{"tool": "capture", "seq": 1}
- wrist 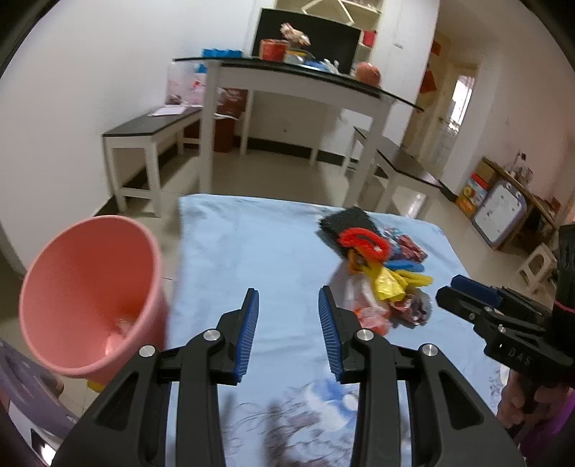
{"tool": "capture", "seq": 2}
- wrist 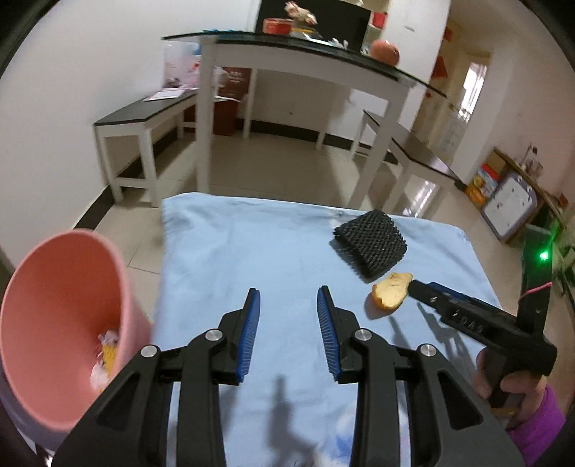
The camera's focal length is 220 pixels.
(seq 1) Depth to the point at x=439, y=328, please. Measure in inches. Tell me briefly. 9.7 in or so.
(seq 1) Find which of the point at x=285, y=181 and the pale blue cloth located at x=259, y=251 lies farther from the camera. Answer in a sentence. My answer is the point at x=285, y=181.
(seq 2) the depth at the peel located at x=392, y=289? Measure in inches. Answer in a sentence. The peel located at x=392, y=289 sits about 9.0 in away.
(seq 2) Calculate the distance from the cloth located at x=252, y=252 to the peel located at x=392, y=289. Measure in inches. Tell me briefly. Close to 6.6 in.
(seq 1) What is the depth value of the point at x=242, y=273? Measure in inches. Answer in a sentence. Its depth is about 10.4 in.
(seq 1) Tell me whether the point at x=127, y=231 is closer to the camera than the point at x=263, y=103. Yes
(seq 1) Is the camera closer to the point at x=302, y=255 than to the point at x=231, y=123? Yes
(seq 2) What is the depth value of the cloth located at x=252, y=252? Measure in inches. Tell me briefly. 9.8 in from the camera.
